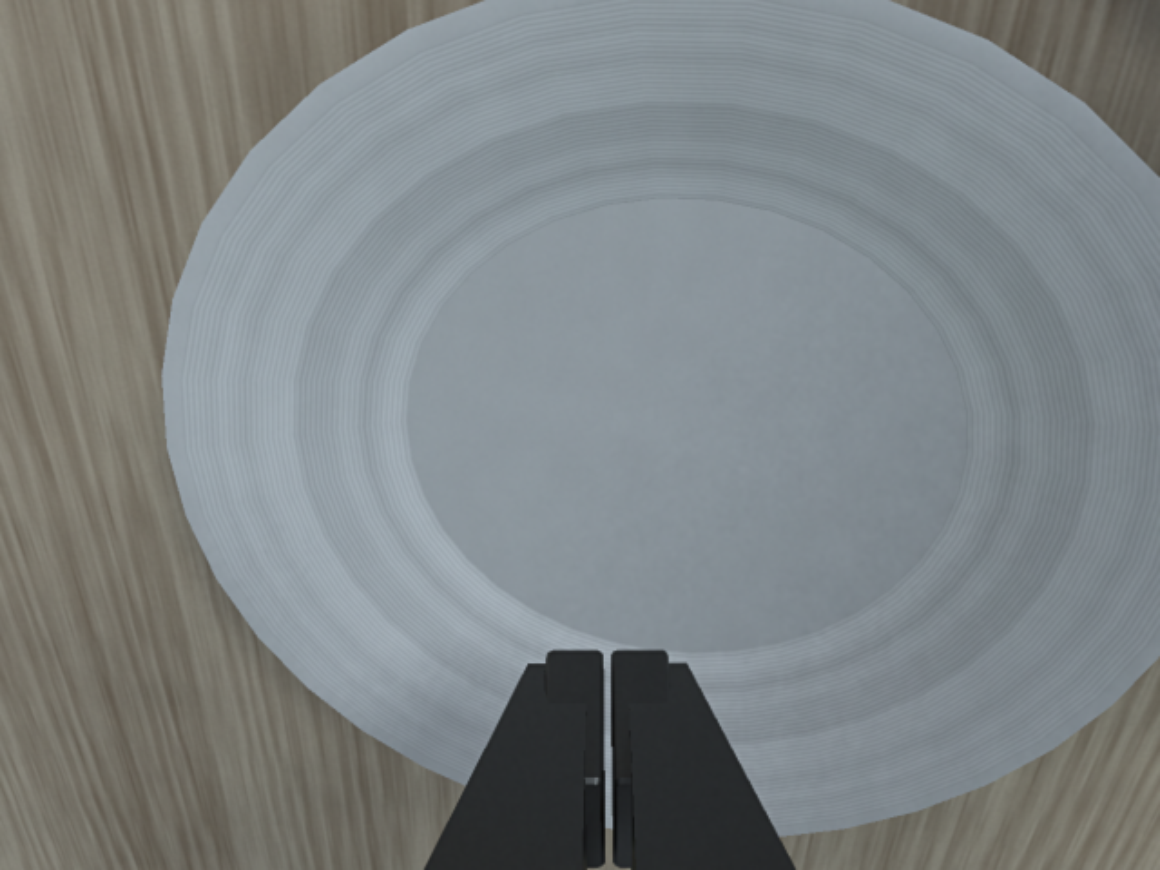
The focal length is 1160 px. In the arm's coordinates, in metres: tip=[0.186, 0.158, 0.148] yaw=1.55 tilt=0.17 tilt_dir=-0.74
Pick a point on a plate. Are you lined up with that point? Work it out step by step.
Plate: pixel (689, 388)
Going straight down, the gripper lands at: (648, 398)
Gap right in the image ≈ 0.007 m
Gap up in the image ≈ 0.002 m
Image right, in the arm's axes = (cos(yaw), sin(yaw)) = (cos(1.55), sin(1.55)) = (0.021, 1.000)
Image up, in the arm's axes = (-sin(yaw), cos(yaw)) = (-1.000, 0.021)
Move = gap right · image right + gap up · image up = 0.007 · (0.021, 1.000) + 0.002 · (-1.000, 0.021) = (-0.002, 0.007) m
Target = tip + move = (0.186, 0.158) + (-0.002, 0.007) = (0.184, 0.165) m
Length of the move = √((-0.002)² + 0.007²) = 0.007 m
Lined up (within 0.02 m)? 0.007 < 0.02, so yes
